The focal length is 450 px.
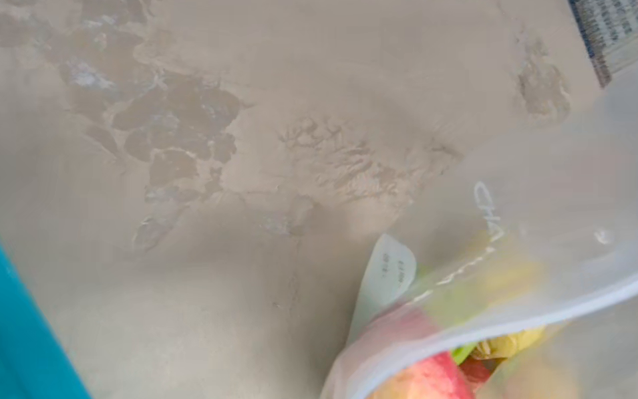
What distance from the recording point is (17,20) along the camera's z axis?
23.8cm

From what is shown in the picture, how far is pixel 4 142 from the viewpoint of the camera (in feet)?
0.71

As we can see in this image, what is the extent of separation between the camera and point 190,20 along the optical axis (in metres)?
0.30

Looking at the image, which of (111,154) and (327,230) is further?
(327,230)

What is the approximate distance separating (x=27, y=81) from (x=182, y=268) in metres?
0.12

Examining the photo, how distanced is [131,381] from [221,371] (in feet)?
0.16

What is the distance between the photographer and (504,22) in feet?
1.61

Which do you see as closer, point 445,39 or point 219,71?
point 219,71

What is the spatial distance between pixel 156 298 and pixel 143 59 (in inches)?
5.27

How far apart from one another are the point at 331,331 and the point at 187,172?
12.9cm

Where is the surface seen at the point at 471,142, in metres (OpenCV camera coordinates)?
(0.127, -0.042, 0.411)

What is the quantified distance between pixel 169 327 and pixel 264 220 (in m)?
0.09

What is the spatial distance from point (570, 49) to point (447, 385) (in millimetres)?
502

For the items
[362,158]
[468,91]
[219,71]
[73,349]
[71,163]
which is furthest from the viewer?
[468,91]

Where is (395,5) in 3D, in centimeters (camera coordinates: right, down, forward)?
(6.0, -14.8, 40.9)

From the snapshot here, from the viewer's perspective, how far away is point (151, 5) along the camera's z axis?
0.28 m

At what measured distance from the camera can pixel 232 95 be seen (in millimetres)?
296

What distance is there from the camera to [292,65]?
330mm

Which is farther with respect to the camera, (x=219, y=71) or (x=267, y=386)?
(x=219, y=71)

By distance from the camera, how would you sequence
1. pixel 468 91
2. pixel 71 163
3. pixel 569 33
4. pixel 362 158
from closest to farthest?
pixel 71 163
pixel 362 158
pixel 468 91
pixel 569 33

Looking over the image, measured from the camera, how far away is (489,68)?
0.46 m

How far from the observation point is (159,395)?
21.6 cm

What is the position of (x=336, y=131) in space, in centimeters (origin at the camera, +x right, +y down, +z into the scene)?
(1.0, -4.4, 33.4)
